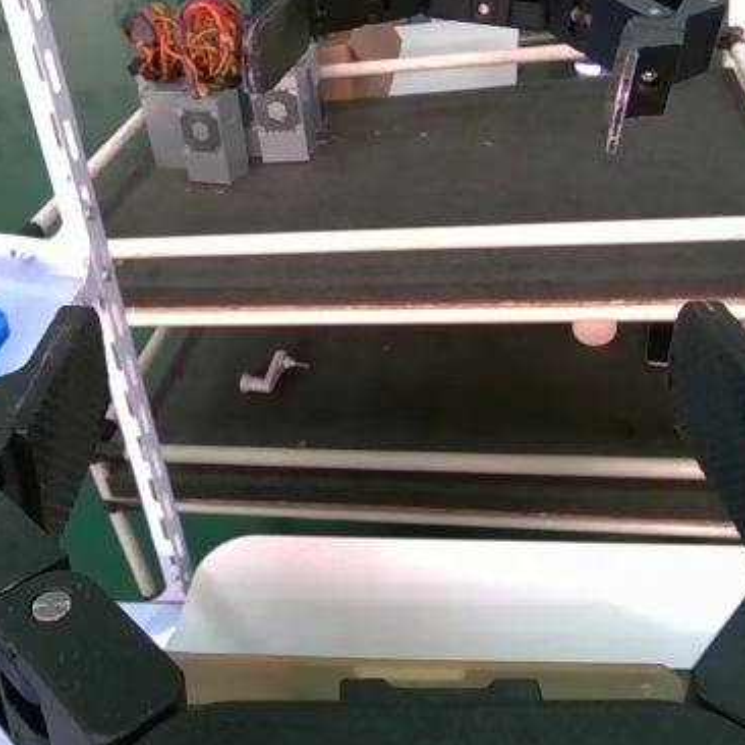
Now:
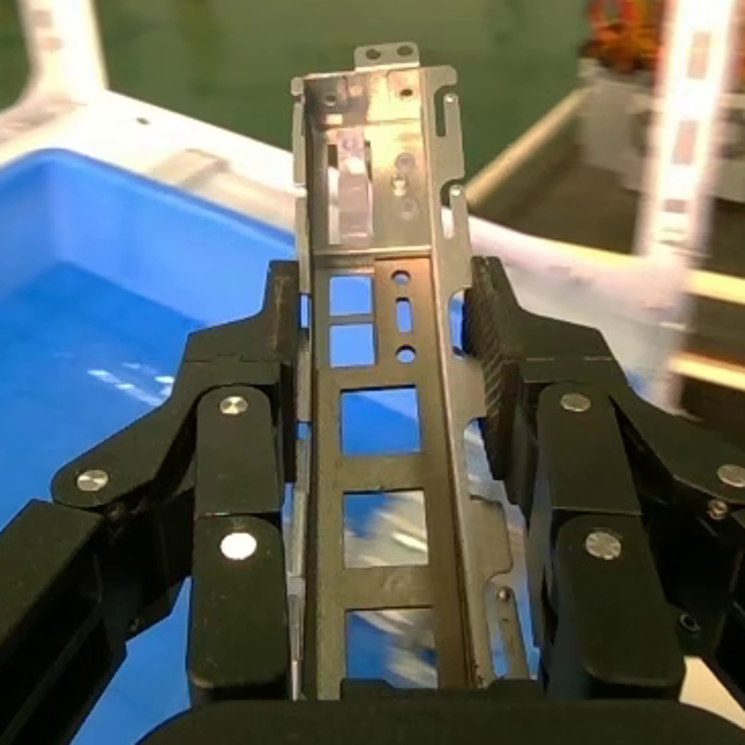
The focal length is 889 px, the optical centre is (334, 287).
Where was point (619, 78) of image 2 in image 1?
[164, 87]
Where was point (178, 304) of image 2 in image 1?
out of view
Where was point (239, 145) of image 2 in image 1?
out of view
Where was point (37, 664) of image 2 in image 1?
on the gripper
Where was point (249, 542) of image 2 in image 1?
on the gripper
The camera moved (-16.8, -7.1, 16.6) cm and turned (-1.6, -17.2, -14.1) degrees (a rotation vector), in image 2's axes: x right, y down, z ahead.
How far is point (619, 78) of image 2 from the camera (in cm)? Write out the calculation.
In image 1: (164, 87)
Lens distortion: small
With the camera's turn undone = (164, 87) rotated by (1.6, 17.2, 14.1) degrees = (488, 59)
Parallax in x = 488 - 619 = -131 px
Pixels from centre = 488 - 334 = 154 px
Depth = (focal length * move right - pixels from centre * move ahead) / parallax = (889 * (-16.8) - 154 * 16.6) / (-131) = (-14935.2 - 2556.4) / (-131) = -17491.6 / (-131) = 133.5 cm
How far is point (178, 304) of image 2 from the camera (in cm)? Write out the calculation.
In image 1: out of view, so can't triangulate
Depth by eye: about 50.7 cm
